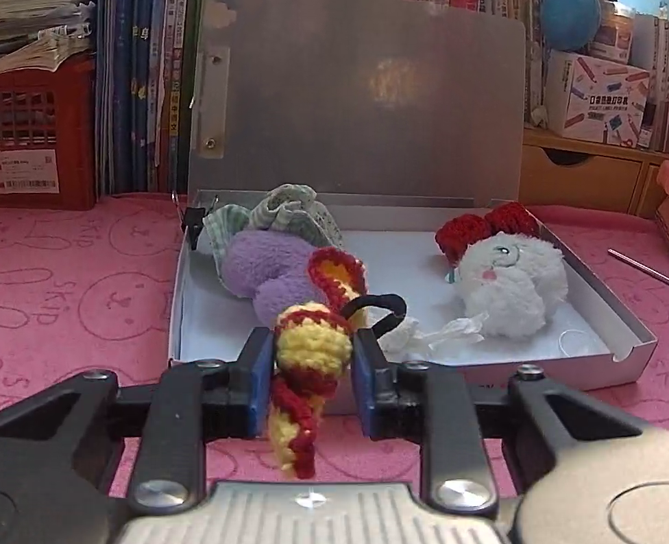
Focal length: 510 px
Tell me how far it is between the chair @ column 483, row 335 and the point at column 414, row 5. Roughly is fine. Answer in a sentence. No chair in view, so I can't say.
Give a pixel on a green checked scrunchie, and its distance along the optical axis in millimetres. column 287, row 211, 328 millimetres
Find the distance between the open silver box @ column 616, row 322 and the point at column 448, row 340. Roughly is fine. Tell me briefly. Estimated: 141 millimetres.
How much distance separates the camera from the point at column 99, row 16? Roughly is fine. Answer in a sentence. The depth is 365 millimetres.
